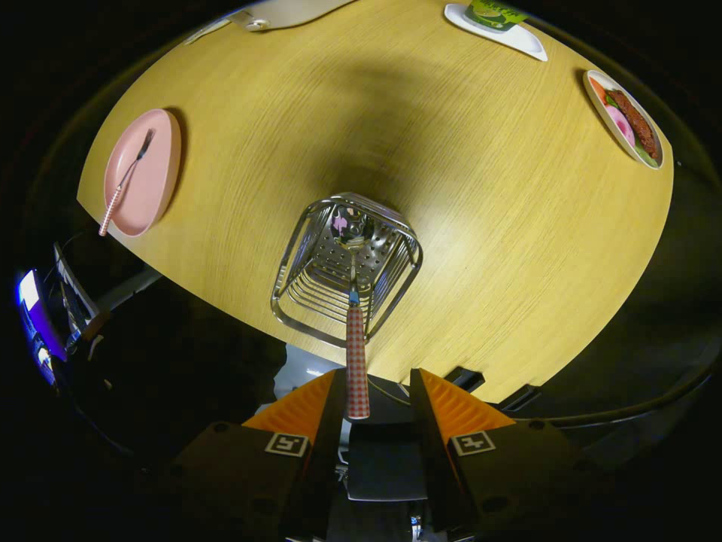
Checking: how far is the spoon at pixel (356,353) from the round wooden table at pixel (495,226)? I need it in millimeters. A rough figure will do. Number only.
=> 186
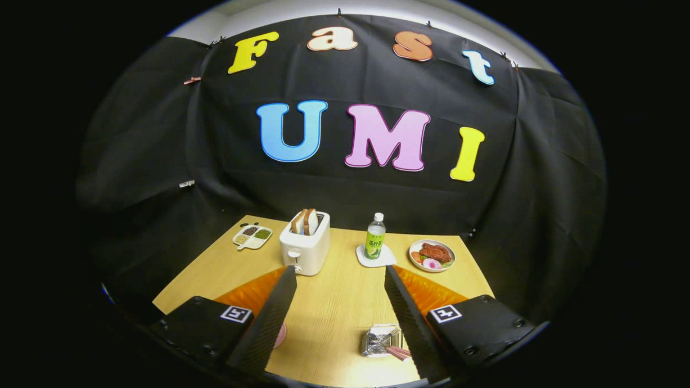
Checking: how far is the small divided dish at pixel (252,235) from the green-labelled bottle at pixel (375,237)? I need it in millimeters. A rough figure will do. Number only.
=> 539
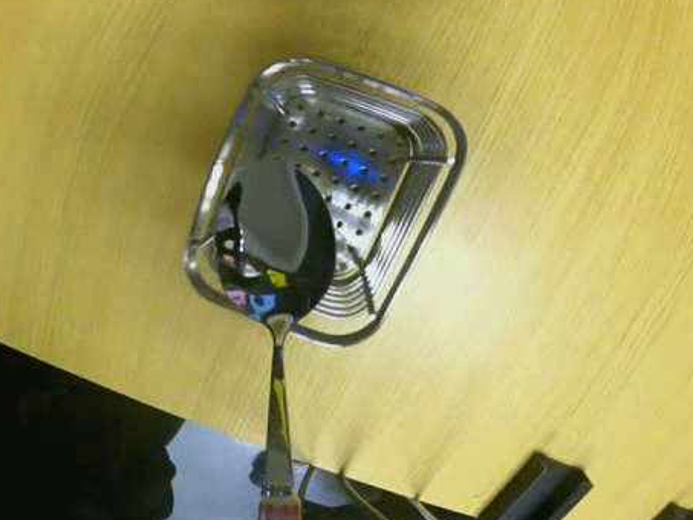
Checking: how far is the cutlery holder at pixel (363,152) from the pale wooden table at pixel (595,268)? I need it in millimeters. A rough figure will do. Number only.
=> 152
